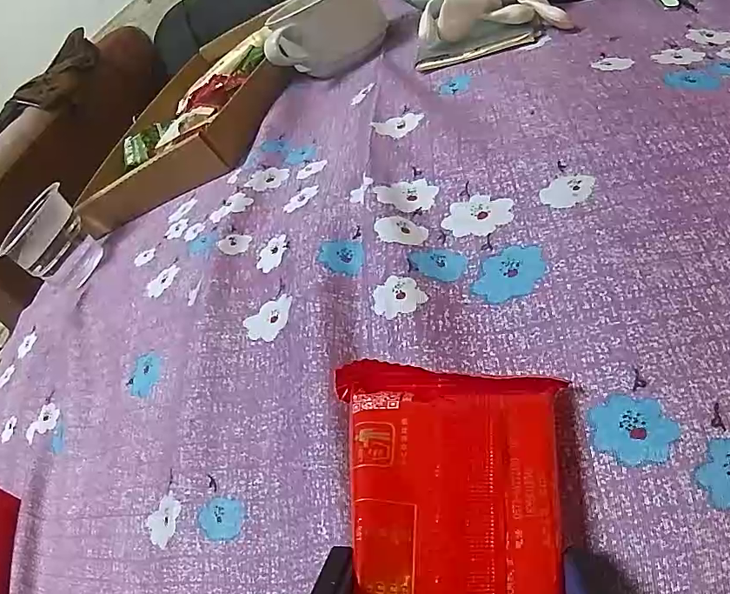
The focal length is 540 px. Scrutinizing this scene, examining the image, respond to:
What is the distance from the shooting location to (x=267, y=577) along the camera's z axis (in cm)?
14.5

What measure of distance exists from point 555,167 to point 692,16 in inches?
6.90

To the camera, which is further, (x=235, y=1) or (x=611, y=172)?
(x=235, y=1)

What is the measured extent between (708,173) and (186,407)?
0.224 metres

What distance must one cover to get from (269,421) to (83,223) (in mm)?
346

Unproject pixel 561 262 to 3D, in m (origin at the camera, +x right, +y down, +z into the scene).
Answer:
(0.063, -0.013, 0.165)

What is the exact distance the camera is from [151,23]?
1594mm

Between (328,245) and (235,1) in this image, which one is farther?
(235,1)

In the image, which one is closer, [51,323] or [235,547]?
[235,547]

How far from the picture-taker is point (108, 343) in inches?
11.65

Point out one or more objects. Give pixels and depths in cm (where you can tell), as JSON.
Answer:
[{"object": "big white mug", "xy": [335, 25], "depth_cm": 36.5}, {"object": "clear plastic cup", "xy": [43, 243]}]

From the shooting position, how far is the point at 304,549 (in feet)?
0.472

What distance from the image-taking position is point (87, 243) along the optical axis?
0.409 m

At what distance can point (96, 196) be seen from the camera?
1.344 feet

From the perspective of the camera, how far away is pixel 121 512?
200 millimetres

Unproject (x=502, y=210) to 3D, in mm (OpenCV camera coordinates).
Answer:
(50, -33, 194)

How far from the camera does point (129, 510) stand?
198 millimetres

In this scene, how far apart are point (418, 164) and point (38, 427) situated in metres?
0.272
